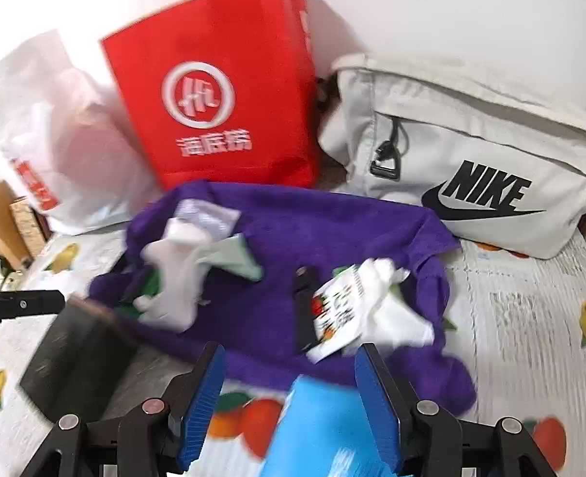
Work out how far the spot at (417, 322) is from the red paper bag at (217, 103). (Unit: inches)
roughly 11.8 inches
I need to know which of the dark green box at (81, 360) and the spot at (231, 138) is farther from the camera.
It's the spot at (231, 138).
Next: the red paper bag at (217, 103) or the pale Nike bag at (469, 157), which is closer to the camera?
The closer one is the pale Nike bag.
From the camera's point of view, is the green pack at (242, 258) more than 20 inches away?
No.
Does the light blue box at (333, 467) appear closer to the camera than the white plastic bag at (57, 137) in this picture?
Yes.
